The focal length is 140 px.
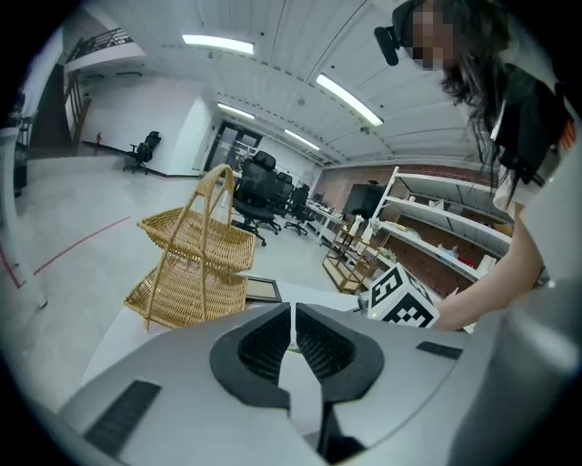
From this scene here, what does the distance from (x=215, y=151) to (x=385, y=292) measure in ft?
20.994

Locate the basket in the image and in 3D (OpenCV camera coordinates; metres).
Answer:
(196,265), at (-0.291, 0.088, 0.362)

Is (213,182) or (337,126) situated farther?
(337,126)

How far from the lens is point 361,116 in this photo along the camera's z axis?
2.099 metres

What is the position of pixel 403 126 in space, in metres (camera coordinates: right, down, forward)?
(2.013, -2.003, 1.714)

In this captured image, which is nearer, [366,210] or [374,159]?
[366,210]

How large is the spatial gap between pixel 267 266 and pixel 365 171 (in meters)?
3.622

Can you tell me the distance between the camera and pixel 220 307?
12.09 inches

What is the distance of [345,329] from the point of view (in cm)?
6.8

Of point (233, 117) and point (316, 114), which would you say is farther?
point (233, 117)

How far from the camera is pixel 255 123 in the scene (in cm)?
384.4

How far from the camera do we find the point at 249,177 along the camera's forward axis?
5.675 ft

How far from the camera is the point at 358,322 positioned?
71 millimetres

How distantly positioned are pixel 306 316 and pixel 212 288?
1.188ft

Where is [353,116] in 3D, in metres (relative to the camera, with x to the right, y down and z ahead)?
(1.247, -2.503, 2.192)

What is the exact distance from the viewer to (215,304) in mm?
306

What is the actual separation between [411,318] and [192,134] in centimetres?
529.0

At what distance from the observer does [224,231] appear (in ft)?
1.015
